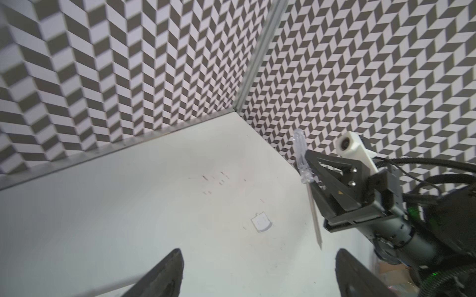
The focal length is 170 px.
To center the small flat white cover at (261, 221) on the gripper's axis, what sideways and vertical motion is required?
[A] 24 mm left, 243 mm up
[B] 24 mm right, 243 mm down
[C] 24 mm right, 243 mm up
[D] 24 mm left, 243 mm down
B
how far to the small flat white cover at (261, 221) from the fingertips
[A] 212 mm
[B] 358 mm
B
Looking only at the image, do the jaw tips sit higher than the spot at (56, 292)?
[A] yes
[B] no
A
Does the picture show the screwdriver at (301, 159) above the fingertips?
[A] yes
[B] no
A
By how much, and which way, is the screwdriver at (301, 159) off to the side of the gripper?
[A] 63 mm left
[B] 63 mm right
B
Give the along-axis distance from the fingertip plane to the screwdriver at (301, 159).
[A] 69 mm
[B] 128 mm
B
